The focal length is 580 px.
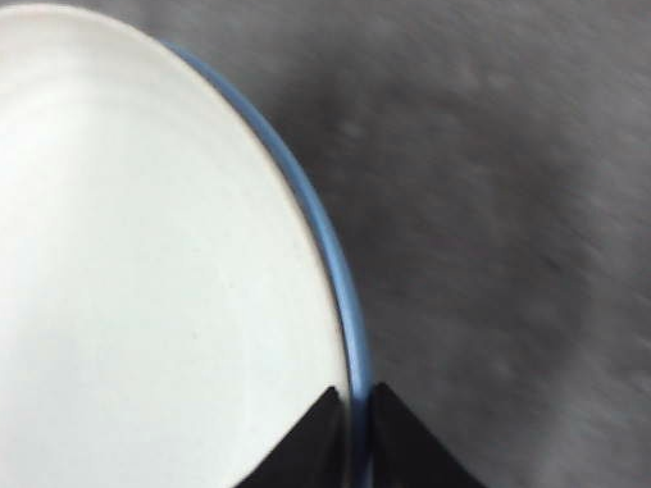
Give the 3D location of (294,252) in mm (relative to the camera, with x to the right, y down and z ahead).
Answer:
(-8, 2, 145)

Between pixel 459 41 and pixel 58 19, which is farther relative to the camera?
pixel 459 41

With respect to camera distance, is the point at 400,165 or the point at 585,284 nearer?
the point at 585,284

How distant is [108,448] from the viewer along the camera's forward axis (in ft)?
0.569

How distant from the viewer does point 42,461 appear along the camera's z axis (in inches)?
7.25

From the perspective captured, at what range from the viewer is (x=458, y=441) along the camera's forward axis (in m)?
0.215

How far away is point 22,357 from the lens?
188mm

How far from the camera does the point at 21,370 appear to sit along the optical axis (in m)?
0.188

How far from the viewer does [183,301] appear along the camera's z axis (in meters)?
0.164

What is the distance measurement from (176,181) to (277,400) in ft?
0.216

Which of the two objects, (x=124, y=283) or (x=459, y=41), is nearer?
(x=124, y=283)

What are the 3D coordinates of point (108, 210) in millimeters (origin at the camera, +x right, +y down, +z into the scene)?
(-64, -10, 174)

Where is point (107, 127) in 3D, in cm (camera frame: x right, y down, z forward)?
(-6.2, -3.3, 17.1)

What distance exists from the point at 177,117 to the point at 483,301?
135mm

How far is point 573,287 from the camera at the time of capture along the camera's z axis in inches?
8.37

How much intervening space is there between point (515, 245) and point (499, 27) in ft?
0.329

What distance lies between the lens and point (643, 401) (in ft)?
0.631

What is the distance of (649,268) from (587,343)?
0.035 metres

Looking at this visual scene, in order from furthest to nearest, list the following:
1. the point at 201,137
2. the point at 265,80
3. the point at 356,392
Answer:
the point at 265,80 > the point at 201,137 > the point at 356,392

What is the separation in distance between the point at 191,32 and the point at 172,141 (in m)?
0.204

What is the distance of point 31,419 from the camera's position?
0.186m

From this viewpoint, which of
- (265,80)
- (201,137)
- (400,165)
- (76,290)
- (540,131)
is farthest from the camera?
(265,80)

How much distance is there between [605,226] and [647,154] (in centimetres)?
3.2
